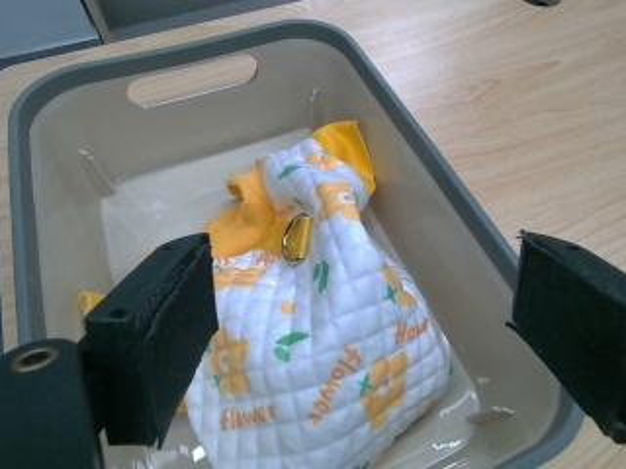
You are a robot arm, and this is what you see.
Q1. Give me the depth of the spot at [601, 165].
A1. 323 millimetres

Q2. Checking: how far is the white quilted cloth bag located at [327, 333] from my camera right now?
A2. 165 millimetres

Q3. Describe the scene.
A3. A grey plastic bin sits on a light wood surface. Inside it is a crumpled white quilted fabric item with an orange flower print, yellow trim and a metal ring. Black gripper fingers are open on either side of the view.

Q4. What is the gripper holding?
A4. Nothing, it's open

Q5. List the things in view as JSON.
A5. ["grey plastic bin", "white quilted fabric item with orange flower print and yellow trim", "metal ring", "black gripper fingers", "light wood surface"]

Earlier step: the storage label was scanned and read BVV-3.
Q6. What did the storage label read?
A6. BVV-3

